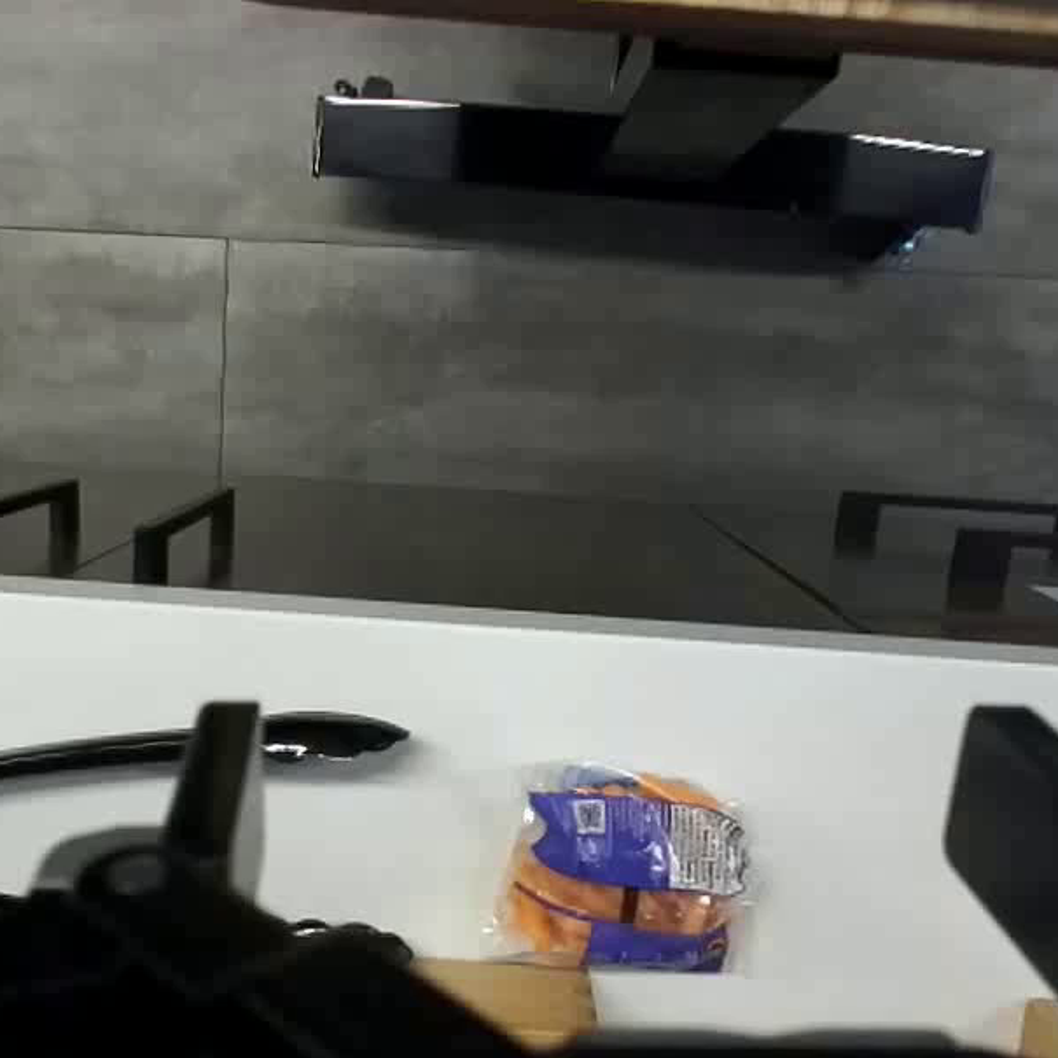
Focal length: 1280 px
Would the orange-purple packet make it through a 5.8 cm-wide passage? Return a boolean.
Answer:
False
